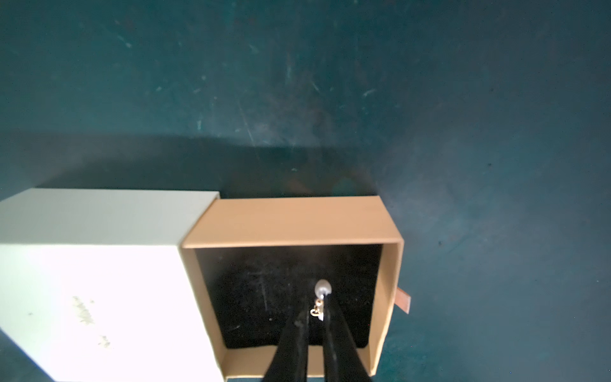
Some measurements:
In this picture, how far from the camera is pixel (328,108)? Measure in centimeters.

9.2 centimeters.

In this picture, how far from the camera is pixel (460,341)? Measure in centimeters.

15.9 centimeters.

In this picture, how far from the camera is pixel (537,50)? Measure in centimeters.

8.2 centimeters.

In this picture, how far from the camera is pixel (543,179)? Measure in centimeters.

10.3 centimeters.

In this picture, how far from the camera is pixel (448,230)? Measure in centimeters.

11.6 centimeters.

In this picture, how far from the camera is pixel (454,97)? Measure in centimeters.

8.9 centimeters.

